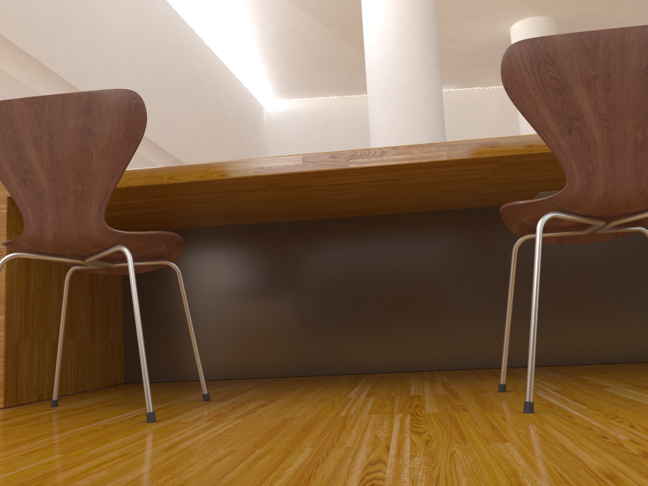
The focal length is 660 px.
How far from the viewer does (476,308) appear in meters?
2.28

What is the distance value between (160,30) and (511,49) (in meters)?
3.94

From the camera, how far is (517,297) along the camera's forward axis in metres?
2.27

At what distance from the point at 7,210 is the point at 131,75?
101 inches

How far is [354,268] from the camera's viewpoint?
2.35 m

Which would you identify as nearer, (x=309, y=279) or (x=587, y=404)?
(x=587, y=404)

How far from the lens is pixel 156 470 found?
32.6 inches

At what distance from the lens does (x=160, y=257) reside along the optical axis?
5.43 feet

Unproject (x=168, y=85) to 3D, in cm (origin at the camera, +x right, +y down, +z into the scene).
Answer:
(-114, -115, 480)

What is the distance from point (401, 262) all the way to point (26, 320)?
1.22 meters

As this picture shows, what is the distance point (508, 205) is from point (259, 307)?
1.25m

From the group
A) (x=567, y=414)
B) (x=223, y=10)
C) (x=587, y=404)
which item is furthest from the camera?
(x=223, y=10)

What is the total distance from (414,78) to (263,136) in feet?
15.3

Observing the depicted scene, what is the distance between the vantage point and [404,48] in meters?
3.60

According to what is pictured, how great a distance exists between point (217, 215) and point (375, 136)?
1669mm

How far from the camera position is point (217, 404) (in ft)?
5.09

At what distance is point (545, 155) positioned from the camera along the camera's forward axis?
5.32ft

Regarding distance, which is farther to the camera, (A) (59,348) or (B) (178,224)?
(B) (178,224)

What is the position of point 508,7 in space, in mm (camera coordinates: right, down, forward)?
(1707, -2173, 6068)

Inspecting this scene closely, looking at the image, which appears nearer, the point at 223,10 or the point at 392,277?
the point at 392,277

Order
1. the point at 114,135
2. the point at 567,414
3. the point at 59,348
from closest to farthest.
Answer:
the point at 567,414, the point at 114,135, the point at 59,348

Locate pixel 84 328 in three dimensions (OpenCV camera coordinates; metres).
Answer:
(-0.78, 0.28, 2.14)

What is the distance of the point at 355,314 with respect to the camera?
91.8 inches
